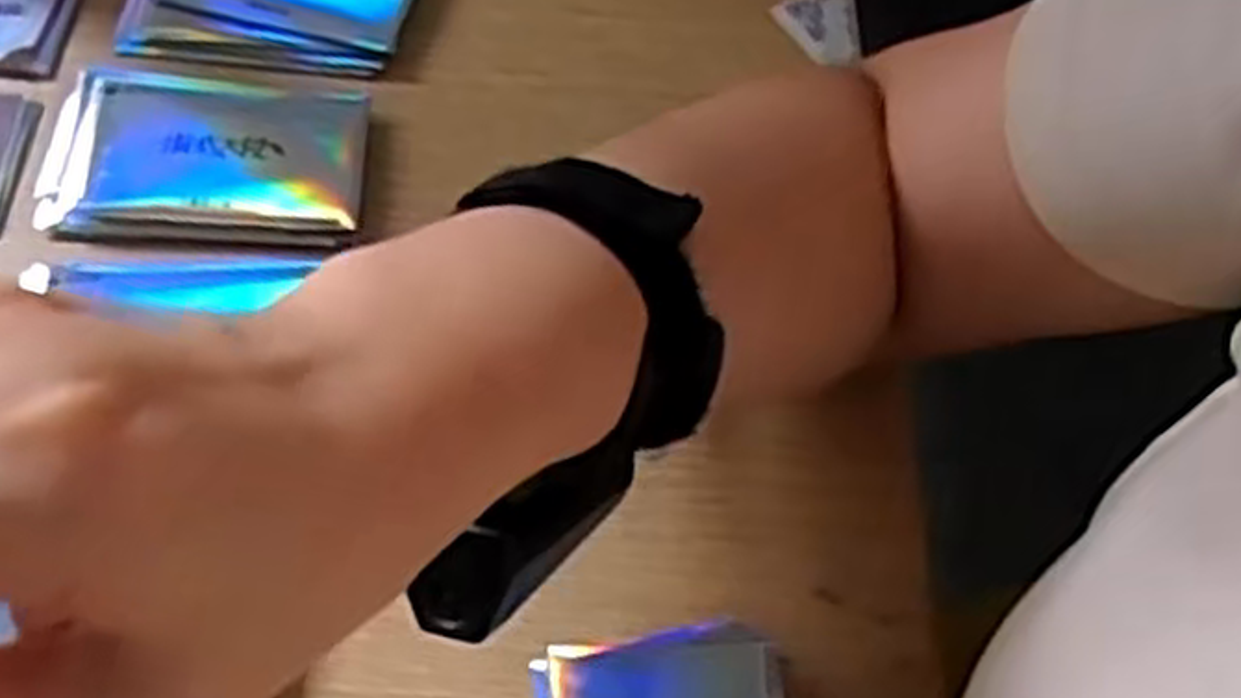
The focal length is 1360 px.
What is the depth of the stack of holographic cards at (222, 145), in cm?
45.9
